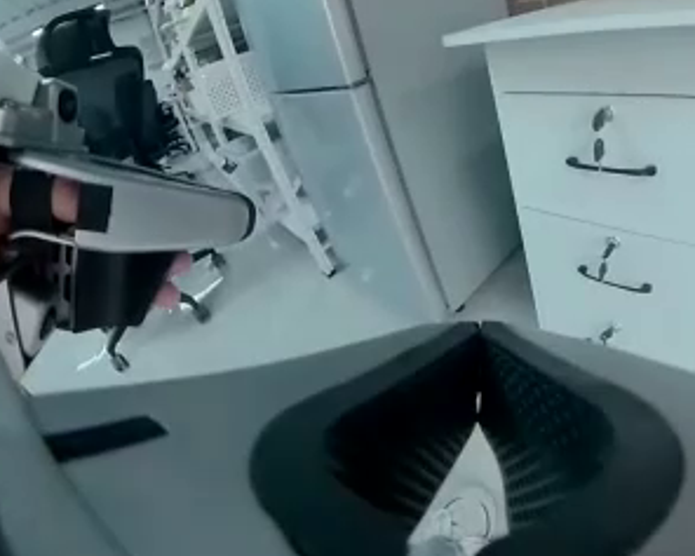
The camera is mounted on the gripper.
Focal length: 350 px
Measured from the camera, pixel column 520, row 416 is 9 cm away.
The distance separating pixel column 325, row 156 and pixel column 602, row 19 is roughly 74 cm.
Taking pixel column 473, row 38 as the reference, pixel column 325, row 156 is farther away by 56 cm.
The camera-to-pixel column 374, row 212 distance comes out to 83 cm.
